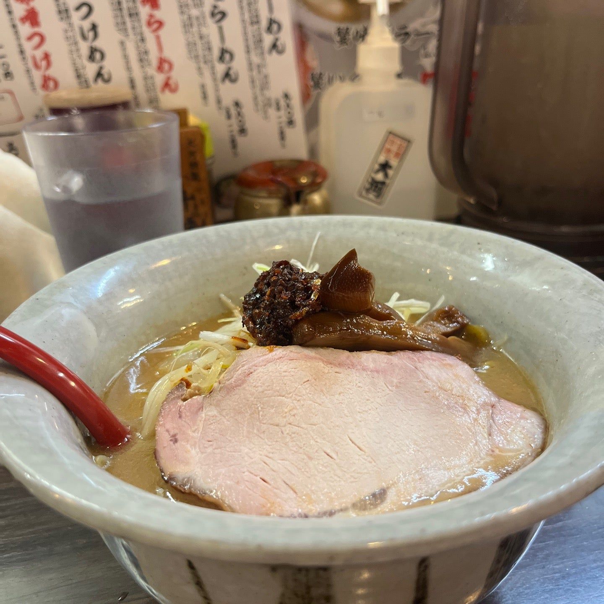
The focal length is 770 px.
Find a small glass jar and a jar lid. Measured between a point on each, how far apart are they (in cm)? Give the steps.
Small glass jar: pixel (281, 189), depth ≈ 44.3 cm
Jar lid: pixel (282, 175), depth ≈ 44.3 cm
Difference in the image plane ≈ 0.9 cm
Depth difference = 44.3 - 44.3 = 0.0 cm
Total distance = √(difference in the image plane² + depth difference²) = √(0.9² + 0.0²) = 0.9 cm
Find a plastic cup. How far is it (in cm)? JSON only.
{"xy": [108, 178], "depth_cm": 38.0}
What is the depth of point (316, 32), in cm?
46.8
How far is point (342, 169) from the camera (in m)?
0.480
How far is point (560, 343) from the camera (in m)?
0.292
